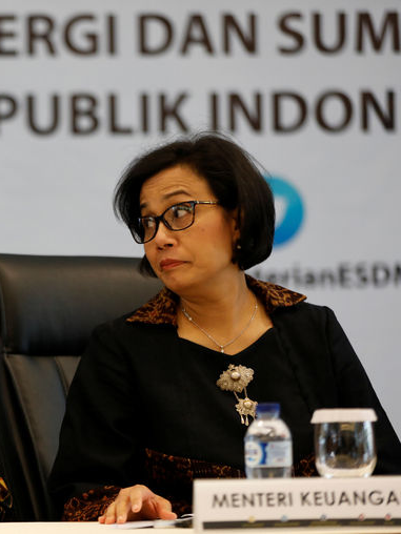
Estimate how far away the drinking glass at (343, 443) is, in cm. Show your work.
Endpoints: (342, 408), (342, 478)
Actual span ≈ 7.2 cm
Span in the image = 478 - 408 = 70 px
Focal length ≈ 4290 px
Depth = focal length · actual span / span in the image = 4290 · 7.2 / 70 = 441.3 cm
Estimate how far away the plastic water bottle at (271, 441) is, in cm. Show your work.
Endpoints: (266, 403), (269, 478)
Actual span ≈ 7.9 cm
Span in the image = √((269 - 266)² + (478 - 403)²) = 75 px
Depth = focal length · actual span / span in the image = 4290 · 7.9 / 75 = 451.9 cm
